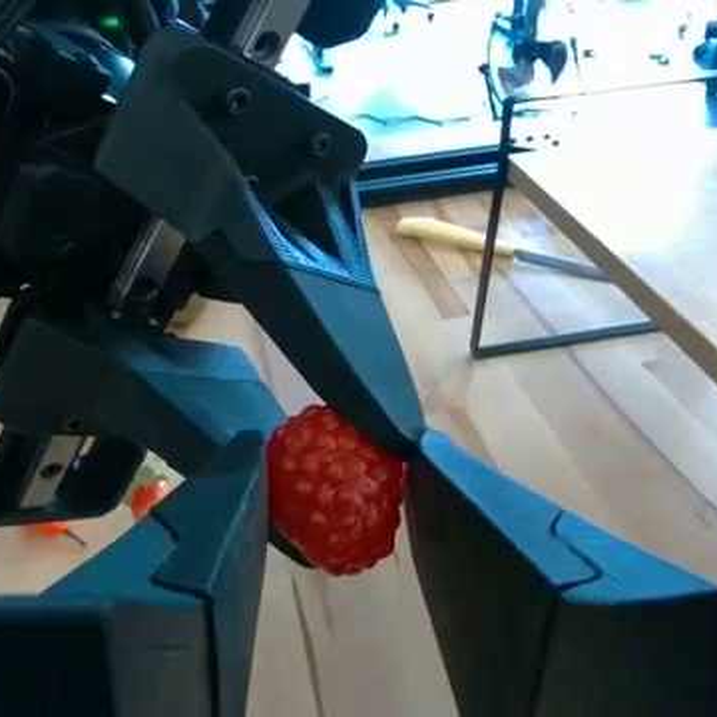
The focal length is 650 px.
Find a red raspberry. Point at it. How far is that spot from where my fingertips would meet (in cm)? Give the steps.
Where the fingertips would meet: at (348, 465), depth ≈ 10.9 cm
Red raspberry: at (337, 480), depth ≈ 9.5 cm
Forward = object depth - fingertip depth = 9.5 - 10.9 = -1.4 cm
Right of the fingertips ≈ -0.3 cm
Down from the fingertips ≈ 0.0 cm
Distance = sqrt(forward^2 + right^2 + down^2) = sqrt((-1.4)^2 + (-0.3)^2 + 0.0^2) = 1.4 cm
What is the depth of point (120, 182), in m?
0.118
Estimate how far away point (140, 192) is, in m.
0.118
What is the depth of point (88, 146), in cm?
13.8
